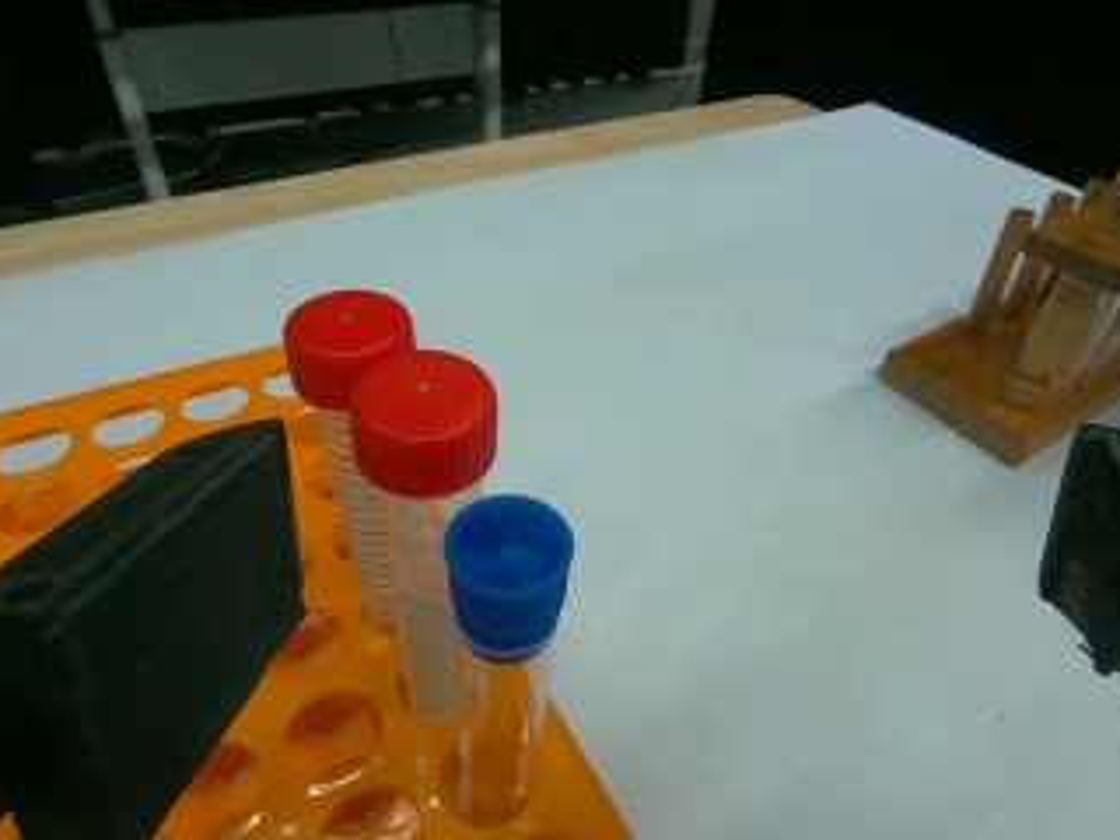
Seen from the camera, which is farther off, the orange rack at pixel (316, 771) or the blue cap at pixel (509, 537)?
The orange rack.
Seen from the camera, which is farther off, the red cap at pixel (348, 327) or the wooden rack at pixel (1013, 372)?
The wooden rack.
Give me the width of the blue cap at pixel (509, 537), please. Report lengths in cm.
Approximately 1.4 cm.
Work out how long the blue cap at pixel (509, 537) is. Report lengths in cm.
Approximately 2.1 cm.
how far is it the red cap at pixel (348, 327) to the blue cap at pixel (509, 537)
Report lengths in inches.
Approximately 1.9 in.
